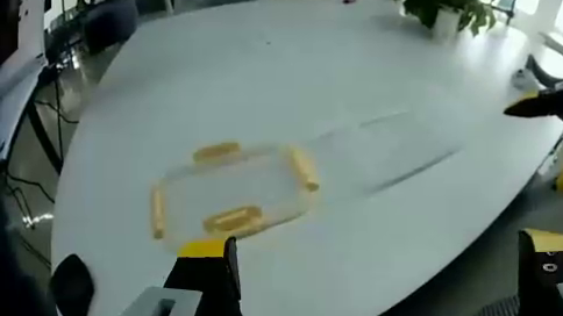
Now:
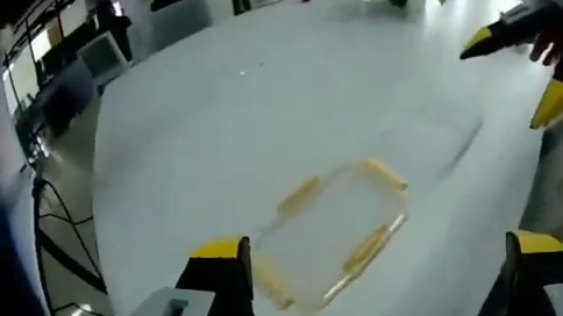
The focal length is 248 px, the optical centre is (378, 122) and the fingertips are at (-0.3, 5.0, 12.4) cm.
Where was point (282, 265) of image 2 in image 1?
[172, 204]
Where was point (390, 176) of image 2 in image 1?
[302, 171]
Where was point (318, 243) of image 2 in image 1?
[207, 199]
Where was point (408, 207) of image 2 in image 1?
[308, 207]
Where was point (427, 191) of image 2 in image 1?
[340, 199]
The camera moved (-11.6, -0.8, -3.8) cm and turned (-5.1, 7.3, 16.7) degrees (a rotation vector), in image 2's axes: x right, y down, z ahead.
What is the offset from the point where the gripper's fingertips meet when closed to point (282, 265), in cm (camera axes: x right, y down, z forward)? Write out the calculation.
Match in image 1: (172, 204)
Lens distortion: too large to triangulate
Depth by eye: about 21.2 cm
Right of the camera: about -10.0 cm
Down from the camera: about 15.0 cm
Offset = (right, down, depth) - fingertips = (-10.0, 15.0, 21.2) - (-0.3, 5.0, 12.4) = (-9.7, 10.0, 8.8) cm
Is that point where the fingertips would close? no
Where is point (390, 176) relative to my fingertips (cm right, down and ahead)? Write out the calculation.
Match in image 1: (302, 171)
Lens distortion: small
Corrected for the turn = (302, 171) rotated by (5.1, -7.3, -16.7) degrees = (283, 175)
Parallax in x = 283 - 390 = -107 px
Pixels from centre = 283 - 378 = -95 px
Depth = (focal length * move right - pixels from centre * move ahead) / parallax = (248 * (-11.6) - (-95) * (-3.8)) / (-107) = (-2876.8 - 361) / (-107) = -3237.8 / (-107) = 30.3 cm
Right of the camera = (x - centre x) * depth / focal length = (390 - 378) * 30.3 / 248 = 1.5 cm
Down from the camera = (y - centre y) * depth / focal length = (176 - 122) * 30.3 / 248 = 6.6 cm
Offset = (right, down, depth) - fingertips = (1.5, 6.6, 30.3) - (-0.3, 5.0, 12.4) = (1.8, 1.6, 17.9) cm
Is that point where the fingertips would close? no
